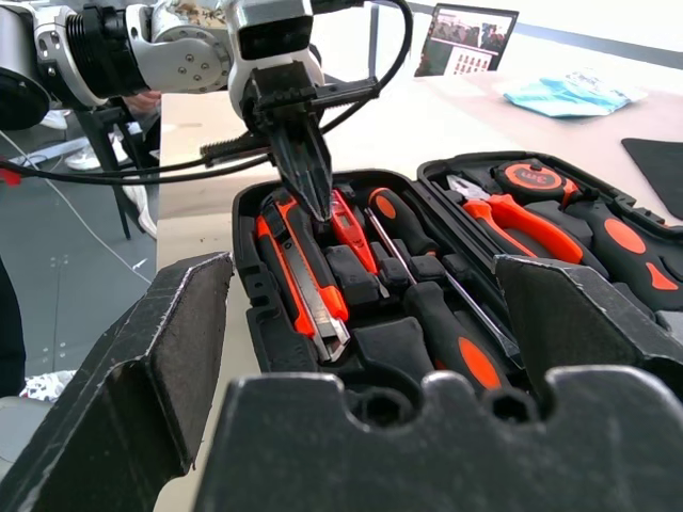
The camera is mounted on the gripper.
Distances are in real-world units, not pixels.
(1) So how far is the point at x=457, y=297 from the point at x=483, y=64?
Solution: 926 millimetres
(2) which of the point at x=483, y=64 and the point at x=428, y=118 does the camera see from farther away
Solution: the point at x=483, y=64
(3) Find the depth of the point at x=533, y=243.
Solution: 286 millimetres
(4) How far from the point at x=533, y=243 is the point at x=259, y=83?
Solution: 203 millimetres
